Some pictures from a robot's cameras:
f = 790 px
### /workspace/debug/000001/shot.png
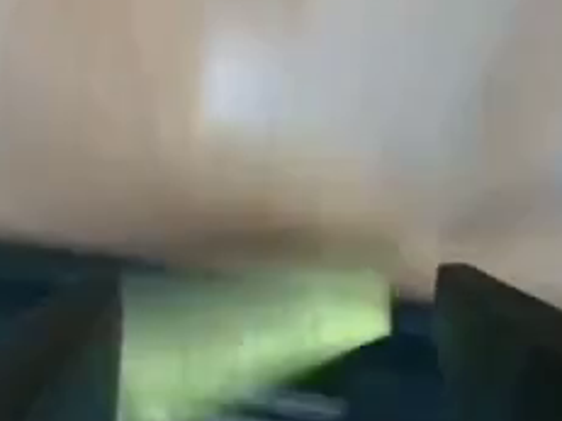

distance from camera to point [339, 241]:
118 mm
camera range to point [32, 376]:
72 mm
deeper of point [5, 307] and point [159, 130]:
Point [5, 307]
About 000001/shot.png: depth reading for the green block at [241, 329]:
125 mm
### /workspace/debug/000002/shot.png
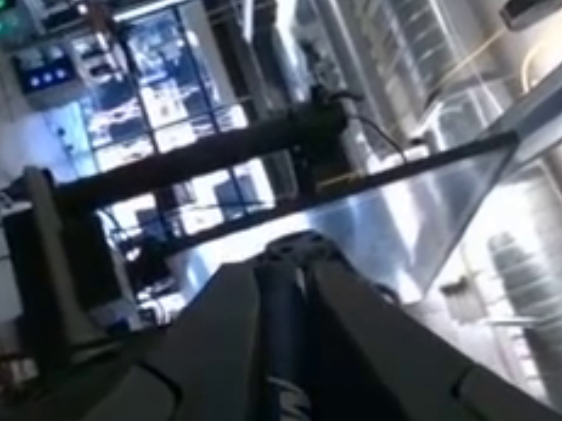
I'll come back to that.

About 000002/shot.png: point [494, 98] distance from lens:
4007 mm
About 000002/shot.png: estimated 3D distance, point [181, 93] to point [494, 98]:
2158 mm
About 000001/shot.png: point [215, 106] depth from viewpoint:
87 mm
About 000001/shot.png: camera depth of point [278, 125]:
88 mm
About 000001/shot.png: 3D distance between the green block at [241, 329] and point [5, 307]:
42 mm
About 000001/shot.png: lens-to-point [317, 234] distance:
116 mm
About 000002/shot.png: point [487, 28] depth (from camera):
4178 mm
